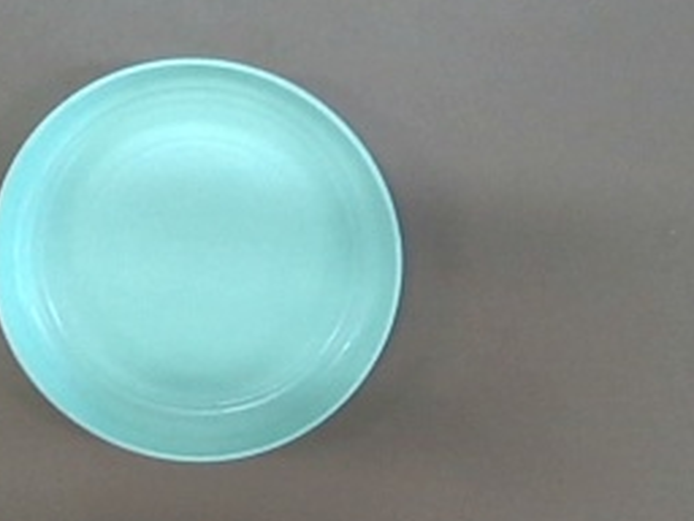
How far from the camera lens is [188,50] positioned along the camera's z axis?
504mm

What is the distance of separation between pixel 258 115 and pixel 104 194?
86 mm

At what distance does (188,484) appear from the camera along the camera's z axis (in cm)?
54.9

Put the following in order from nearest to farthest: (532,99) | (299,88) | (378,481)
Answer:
(299,88) < (532,99) < (378,481)

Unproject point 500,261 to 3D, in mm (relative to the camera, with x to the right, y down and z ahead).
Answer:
(76, 2, 535)

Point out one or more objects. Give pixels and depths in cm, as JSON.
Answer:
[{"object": "green plate", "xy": [193, 264], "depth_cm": 52.4}]

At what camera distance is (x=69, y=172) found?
0.51m

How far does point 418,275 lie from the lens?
0.53m

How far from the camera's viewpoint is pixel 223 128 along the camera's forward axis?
20.04 inches

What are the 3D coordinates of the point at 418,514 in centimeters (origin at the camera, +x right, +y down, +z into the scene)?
(3.8, 13.6, 55.8)

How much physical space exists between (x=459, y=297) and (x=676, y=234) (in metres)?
0.11

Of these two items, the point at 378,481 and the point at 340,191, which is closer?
the point at 340,191

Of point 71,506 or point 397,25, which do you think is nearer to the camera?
point 397,25

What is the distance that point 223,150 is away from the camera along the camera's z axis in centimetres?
51.2

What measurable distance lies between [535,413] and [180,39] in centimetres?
26.1

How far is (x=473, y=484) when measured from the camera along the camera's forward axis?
0.56 meters

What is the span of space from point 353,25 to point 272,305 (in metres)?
0.14

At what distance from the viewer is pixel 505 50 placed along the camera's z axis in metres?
0.51
